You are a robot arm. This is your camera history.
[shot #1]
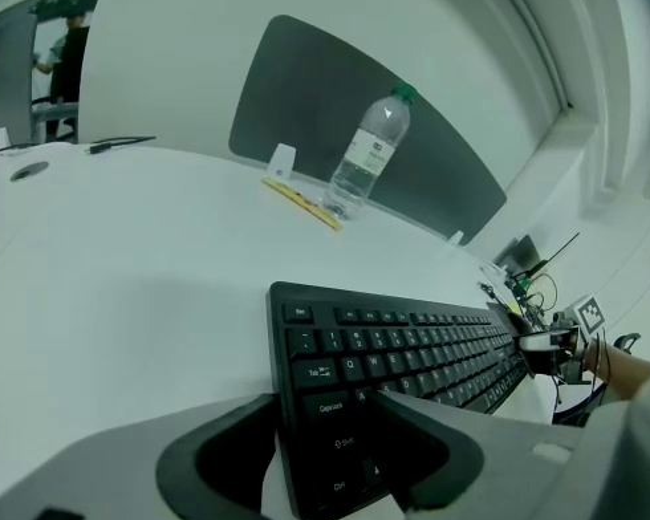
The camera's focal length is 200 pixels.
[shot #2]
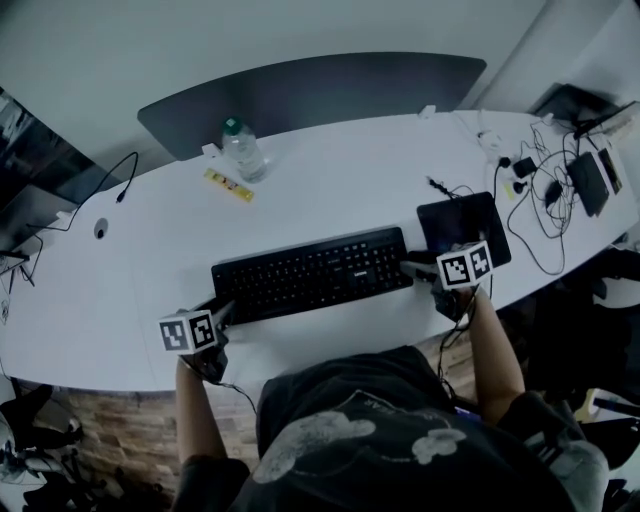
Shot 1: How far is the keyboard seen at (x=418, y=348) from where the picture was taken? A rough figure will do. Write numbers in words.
Fourteen centimetres
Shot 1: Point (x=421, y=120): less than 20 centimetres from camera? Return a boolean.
False
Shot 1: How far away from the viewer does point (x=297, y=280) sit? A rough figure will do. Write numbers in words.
Eighteen centimetres
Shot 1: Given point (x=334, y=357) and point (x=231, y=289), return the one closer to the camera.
Point (x=334, y=357)
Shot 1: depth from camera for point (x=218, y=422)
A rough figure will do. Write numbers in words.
Six centimetres
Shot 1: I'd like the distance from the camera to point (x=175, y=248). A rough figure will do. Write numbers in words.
Fifteen centimetres
